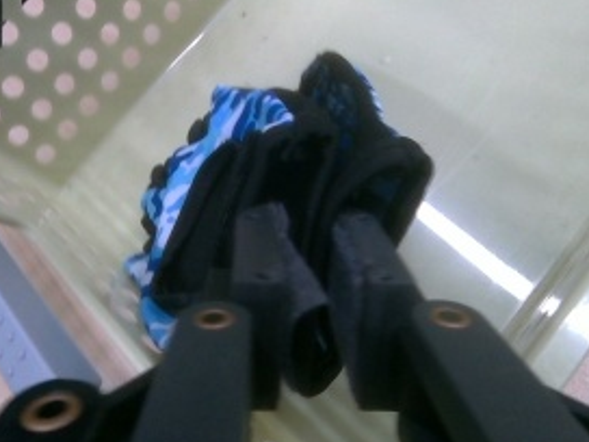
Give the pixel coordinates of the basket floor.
559,81
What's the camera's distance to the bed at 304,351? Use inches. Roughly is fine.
Bed not visible.
